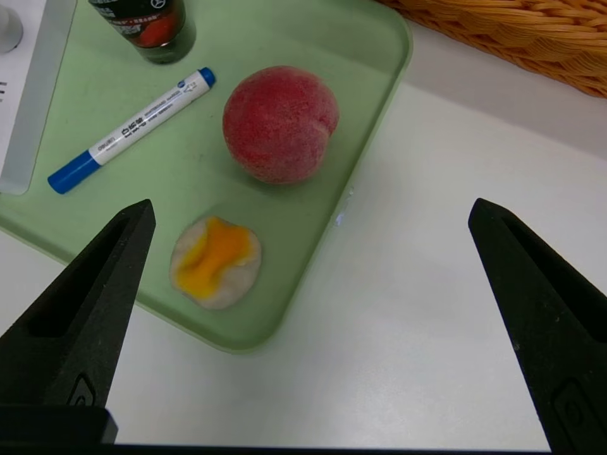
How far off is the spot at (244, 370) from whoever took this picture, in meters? 0.280 m
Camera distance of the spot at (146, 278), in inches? 11.4 in
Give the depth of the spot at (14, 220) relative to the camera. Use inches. 11.9 in
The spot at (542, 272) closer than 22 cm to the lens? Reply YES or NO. YES
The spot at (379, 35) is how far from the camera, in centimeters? 30.6 cm
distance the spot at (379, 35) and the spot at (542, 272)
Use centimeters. 26.2 cm
